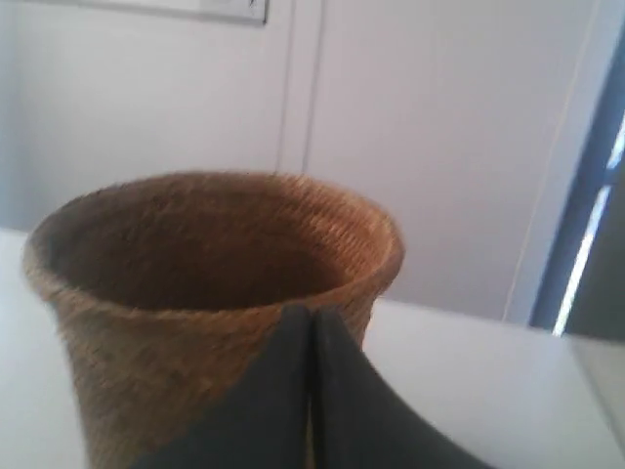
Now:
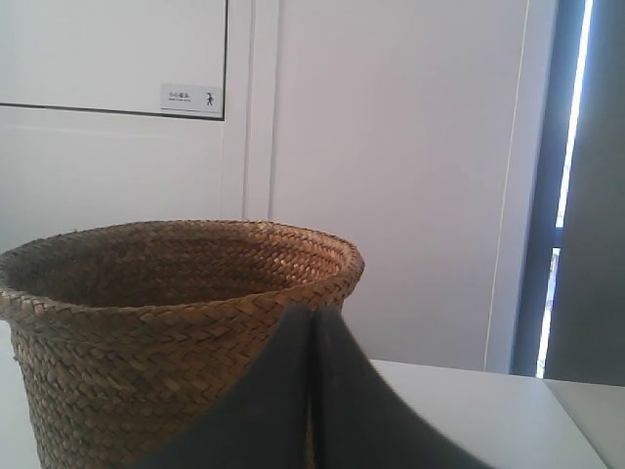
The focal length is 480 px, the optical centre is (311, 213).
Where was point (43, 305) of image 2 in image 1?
[83, 304]
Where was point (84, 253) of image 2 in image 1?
[123, 209]
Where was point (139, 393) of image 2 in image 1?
[176, 382]
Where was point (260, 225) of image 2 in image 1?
[299, 181]
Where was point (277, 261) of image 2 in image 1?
[314, 222]
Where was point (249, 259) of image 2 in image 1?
[286, 216]
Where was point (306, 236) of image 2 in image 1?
[344, 202]
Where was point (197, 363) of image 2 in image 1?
[232, 363]
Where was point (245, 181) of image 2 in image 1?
[285, 102]
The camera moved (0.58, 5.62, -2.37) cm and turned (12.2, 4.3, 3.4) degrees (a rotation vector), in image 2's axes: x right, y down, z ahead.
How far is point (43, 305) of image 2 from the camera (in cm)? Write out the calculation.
Match in image 1: (83, 304)
Lens distortion: small
Without the rotation = (83, 304) rotated by (-12.2, -4.3, -3.4) degrees = (28, 439)
Shift in y = 439 - 305 = 134 px
Pixels from centre = 439 - 213 = 226 px
Depth = (focal length * move down - pixels from centre * move ahead) / shift = (480 * 5.62 - 226 * (-2.37)) / 134 = (2697.6 - (-535.62)) / 134 = 3233.22 / 134 = 24.1 cm
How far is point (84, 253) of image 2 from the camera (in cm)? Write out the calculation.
Match in image 1: (123, 209)
Lens distortion: small
Without the rotation = (123, 209) rotated by (-12.2, -4.3, -3.4) degrees = (78, 327)
Shift in y = 327 - 253 = 74 px
Pixels from centre = 327 - 213 = 114 px
Depth = (focal length * move down - pixels from centre * move ahead) / shift = (480 * 5.62 - 114 * (-2.37)) / 74 = (2697.6 - (-270.18)) / 74 = 2967.78 / 74 = 40.1 cm
